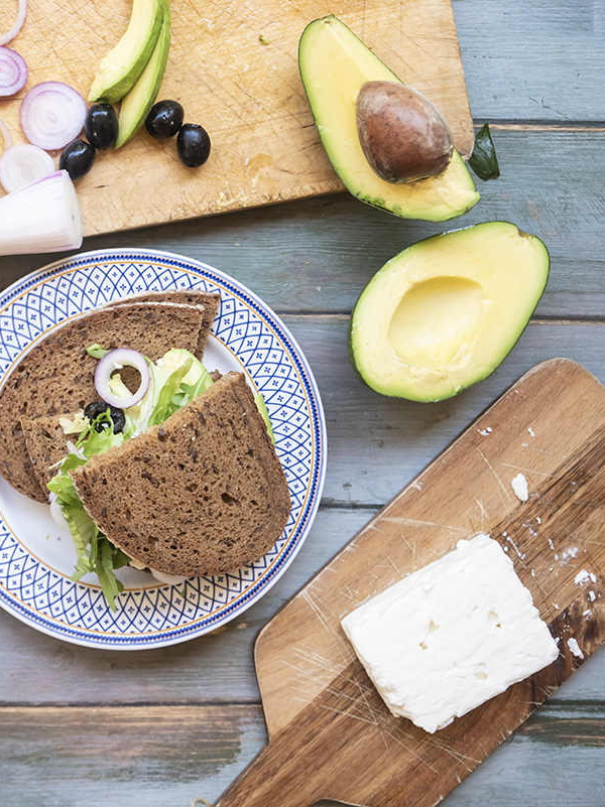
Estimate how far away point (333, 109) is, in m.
0.835
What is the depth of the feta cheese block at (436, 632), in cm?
85.9
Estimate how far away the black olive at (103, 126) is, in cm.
83.7
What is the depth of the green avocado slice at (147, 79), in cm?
83.7
